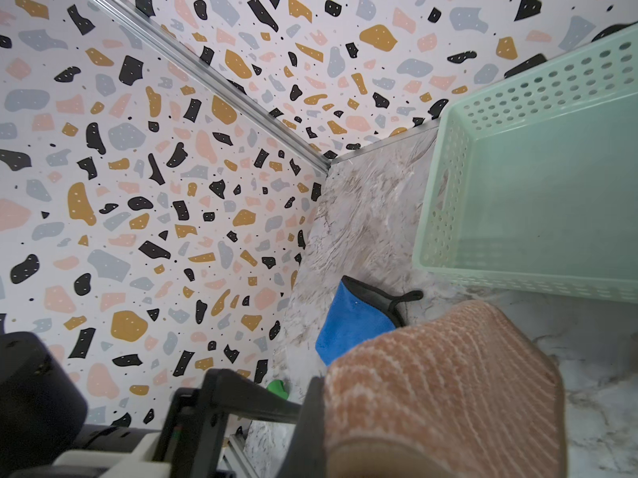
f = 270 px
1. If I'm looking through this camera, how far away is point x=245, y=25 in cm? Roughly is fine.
51
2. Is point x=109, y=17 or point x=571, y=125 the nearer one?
point x=571, y=125
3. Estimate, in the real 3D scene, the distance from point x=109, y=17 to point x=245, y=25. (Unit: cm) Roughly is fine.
28
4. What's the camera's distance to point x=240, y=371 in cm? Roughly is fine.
69
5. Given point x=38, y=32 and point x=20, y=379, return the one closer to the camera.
point x=20, y=379
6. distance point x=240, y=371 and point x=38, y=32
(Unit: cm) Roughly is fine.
74
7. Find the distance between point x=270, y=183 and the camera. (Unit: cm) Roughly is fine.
75
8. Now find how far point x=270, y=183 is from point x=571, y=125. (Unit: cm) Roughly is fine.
62
